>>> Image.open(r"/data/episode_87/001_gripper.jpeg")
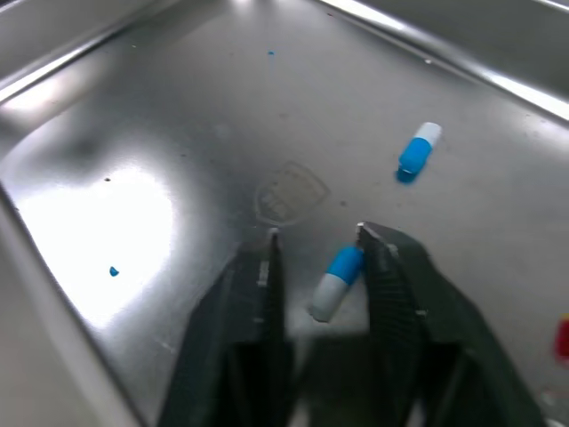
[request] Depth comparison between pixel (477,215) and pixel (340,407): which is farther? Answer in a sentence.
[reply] The farther one is pixel (477,215).
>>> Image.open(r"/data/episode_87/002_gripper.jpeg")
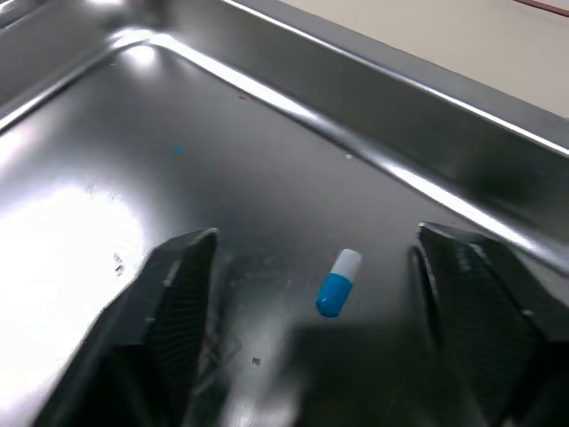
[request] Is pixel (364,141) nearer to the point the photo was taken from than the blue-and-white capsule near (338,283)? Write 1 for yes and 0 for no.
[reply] 0
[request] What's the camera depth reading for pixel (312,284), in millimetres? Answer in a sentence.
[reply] The camera is 101 mm from pixel (312,284).
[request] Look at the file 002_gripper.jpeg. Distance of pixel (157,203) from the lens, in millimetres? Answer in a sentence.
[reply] I'd say 119 mm.
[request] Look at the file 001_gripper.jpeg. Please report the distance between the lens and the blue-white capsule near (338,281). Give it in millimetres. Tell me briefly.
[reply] Roughly 96 mm from the viewpoint.
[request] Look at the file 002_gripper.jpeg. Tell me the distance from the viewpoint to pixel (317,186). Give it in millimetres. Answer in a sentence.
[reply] It's about 118 mm away.
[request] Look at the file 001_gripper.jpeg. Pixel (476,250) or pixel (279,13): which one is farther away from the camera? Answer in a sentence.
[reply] The farther one is pixel (279,13).
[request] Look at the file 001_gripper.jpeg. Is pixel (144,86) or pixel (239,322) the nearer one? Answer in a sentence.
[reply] Pixel (239,322) is nearer.
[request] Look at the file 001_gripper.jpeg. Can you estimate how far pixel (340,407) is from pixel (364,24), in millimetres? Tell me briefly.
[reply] Just about 152 mm.
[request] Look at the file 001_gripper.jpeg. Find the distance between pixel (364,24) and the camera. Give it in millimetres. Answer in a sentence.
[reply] It's 155 mm away.
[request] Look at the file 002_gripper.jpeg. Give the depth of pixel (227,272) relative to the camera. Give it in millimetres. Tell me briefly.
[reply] About 105 mm from the camera.
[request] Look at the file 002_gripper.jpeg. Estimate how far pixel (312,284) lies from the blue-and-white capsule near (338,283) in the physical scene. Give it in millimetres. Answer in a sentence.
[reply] The distance is about 7 mm.
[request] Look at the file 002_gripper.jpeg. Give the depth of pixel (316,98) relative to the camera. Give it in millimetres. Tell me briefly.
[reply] Depth: 130 mm.
